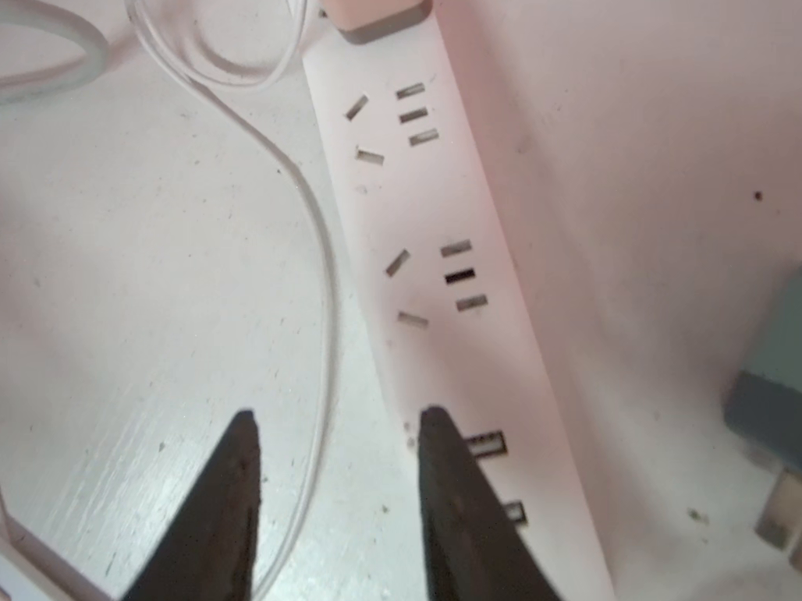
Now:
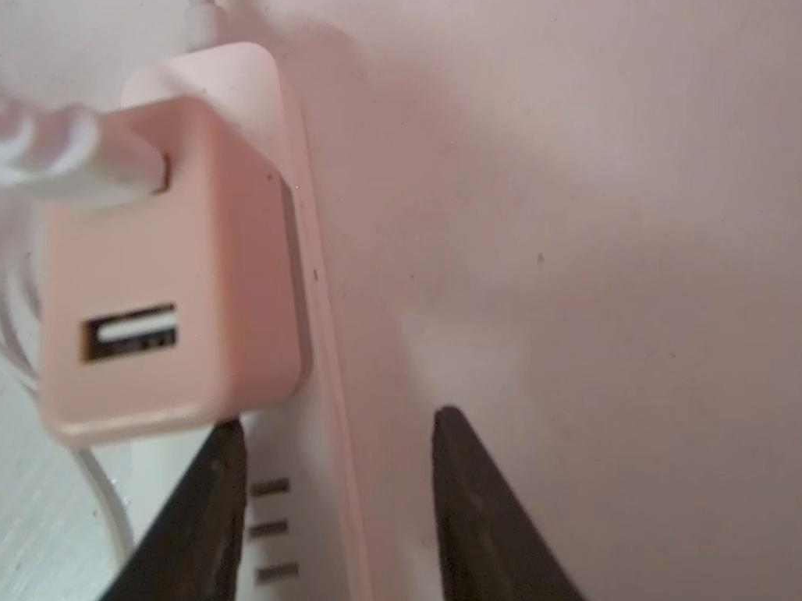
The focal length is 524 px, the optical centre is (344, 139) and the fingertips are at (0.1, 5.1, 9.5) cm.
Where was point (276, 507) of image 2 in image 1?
[423, 93]
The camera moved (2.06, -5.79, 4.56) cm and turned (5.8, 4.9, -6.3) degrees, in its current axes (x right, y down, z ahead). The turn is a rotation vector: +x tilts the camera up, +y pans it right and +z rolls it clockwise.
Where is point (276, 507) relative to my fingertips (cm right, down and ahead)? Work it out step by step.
Match in image 1: (423, 93)
Lens distortion: small, but non-square pixels can throw off triangulation
Estimated depth ≈ 9.4 cm
Right of the camera ≈ -1.2 cm
Down from the camera ≈ 6.2 cm
From the fingertips = (right, down, depth) - fingertips = (-1.2, 6.2, 9.4) - (0.1, 5.1, 9.5) = (-1.3, 1.1, -0.1) cm
If I closed now, would that point be between the fingertips? yes
